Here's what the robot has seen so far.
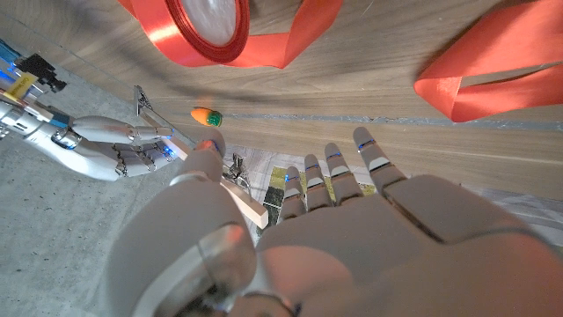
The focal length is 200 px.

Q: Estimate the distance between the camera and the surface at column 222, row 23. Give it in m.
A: 0.168m
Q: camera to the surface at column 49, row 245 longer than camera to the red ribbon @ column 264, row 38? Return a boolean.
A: true
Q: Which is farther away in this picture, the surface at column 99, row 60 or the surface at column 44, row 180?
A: the surface at column 44, row 180
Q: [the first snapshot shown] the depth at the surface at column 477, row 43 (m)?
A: 0.149m
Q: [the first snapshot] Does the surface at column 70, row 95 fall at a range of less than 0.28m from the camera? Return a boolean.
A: false
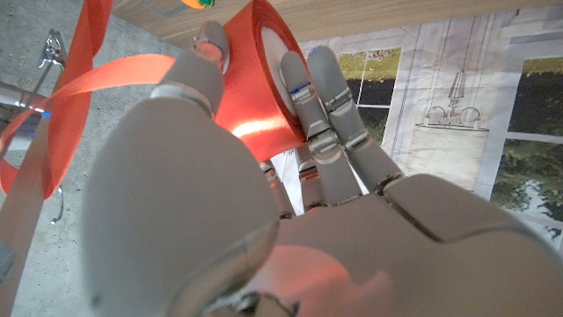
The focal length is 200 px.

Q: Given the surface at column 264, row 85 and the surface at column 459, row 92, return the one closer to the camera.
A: the surface at column 264, row 85
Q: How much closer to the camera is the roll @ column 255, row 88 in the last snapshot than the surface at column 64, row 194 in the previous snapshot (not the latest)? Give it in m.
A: 0.555m
